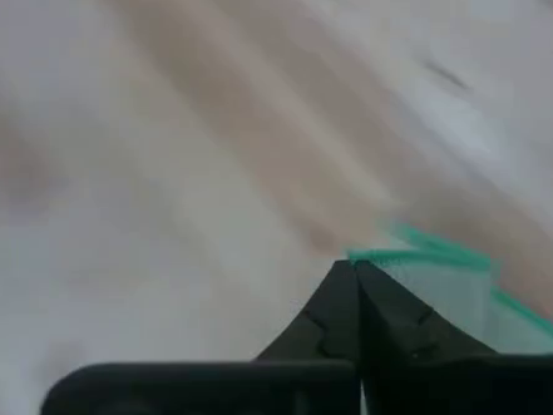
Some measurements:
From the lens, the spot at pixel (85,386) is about 36 mm away.
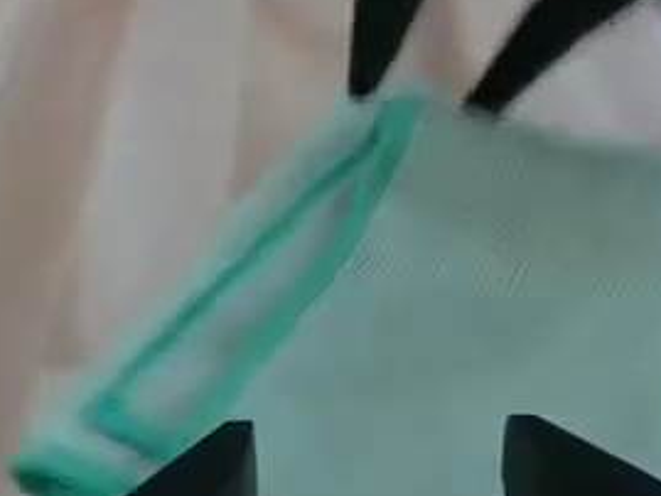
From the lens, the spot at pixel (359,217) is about 245 mm away.
